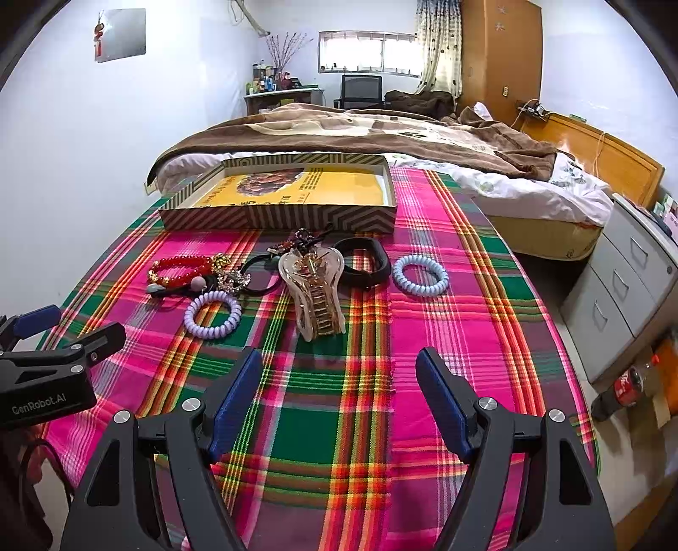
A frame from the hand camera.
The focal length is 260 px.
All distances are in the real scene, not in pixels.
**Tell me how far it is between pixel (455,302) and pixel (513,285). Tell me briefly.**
My estimate is 9 centimeters.

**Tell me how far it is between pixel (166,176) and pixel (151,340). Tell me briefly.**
My estimate is 88 centimeters.

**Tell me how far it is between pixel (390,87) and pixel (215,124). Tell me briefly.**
My estimate is 182 centimeters.

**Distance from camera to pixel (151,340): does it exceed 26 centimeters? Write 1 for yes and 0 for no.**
0

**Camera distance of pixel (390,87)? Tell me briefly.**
It's about 216 centimeters away.

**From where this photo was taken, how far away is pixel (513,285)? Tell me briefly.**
The camera is 23 centimeters from pixel (513,285).

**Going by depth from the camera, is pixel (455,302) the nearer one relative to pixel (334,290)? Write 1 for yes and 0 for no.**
0

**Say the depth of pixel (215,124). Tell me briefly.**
Around 178 centimeters.

